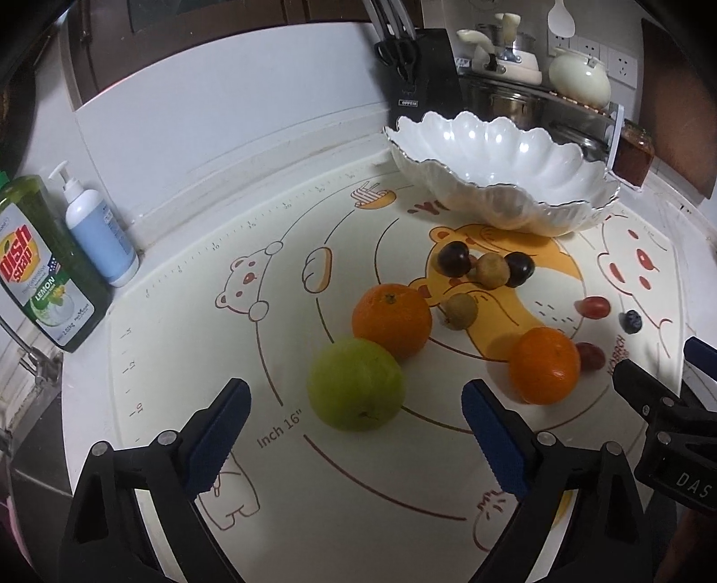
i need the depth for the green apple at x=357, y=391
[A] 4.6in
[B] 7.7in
[A] 4.6in
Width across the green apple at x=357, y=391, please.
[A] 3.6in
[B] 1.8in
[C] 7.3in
[B] 1.8in
